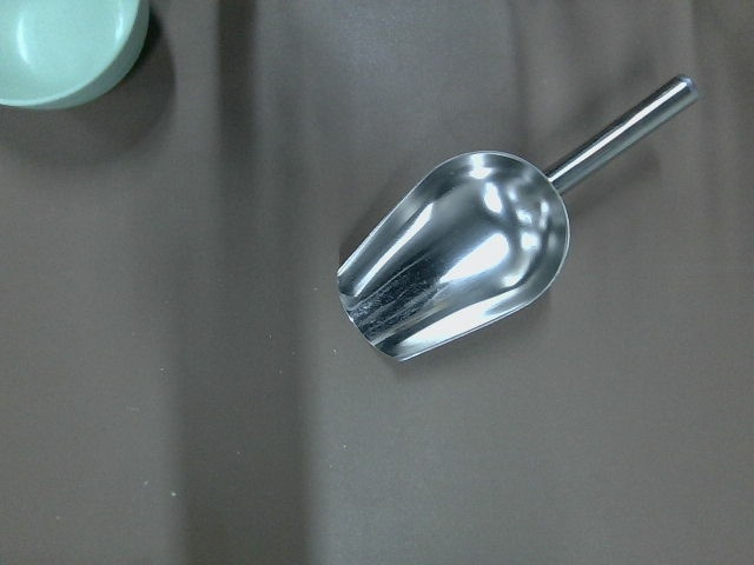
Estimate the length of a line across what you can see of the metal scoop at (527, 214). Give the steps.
Real span ≈ 7.9 cm
Edges: (496, 152), (557, 273)
Apparent span = √((557 - 496)² + (273 - 152)²) = 136 px
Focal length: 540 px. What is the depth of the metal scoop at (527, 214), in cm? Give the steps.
Distance from the camera = focal length · real span / apparent span = 540 · 7.9 / 136 = 31.4 cm
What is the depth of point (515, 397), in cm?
35.6
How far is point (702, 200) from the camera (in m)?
0.354
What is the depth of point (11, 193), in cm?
35.9
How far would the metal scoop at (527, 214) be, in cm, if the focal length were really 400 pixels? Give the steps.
Distance from the camera = focal length · real span / apparent span = 400 · 7.9 / 136 = 23.2 cm
